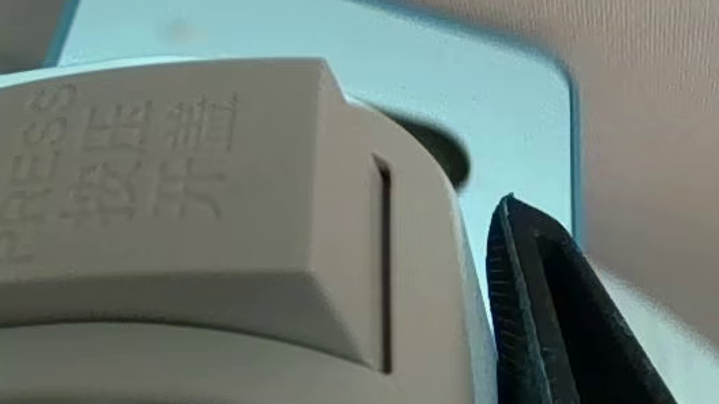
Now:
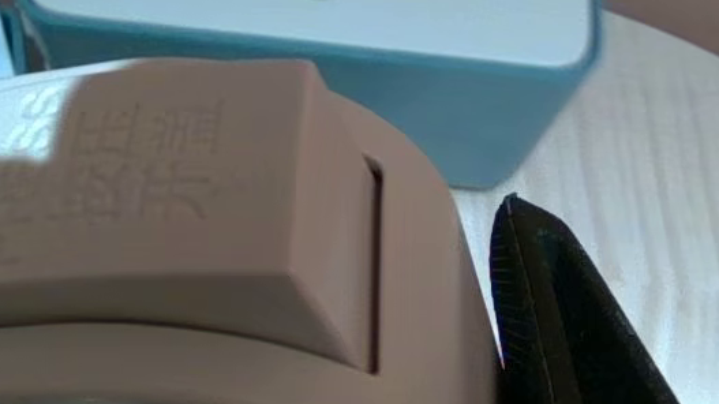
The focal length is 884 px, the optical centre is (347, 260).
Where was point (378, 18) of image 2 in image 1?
hidden
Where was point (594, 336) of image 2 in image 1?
on the gripper
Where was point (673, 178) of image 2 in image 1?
out of view
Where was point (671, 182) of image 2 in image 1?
out of view
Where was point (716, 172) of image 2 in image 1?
out of view
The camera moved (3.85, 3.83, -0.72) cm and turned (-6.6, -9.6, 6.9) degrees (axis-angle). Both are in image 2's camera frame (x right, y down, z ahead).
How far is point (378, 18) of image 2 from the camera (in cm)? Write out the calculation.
Same point in image 1: hidden, so can't triangulate
Estimated depth ≈ 24.8 cm
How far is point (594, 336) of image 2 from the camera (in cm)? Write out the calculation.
Same point in image 1: it moves with the camera, so can't triangulate
Estimated depth ≈ 9.7 cm
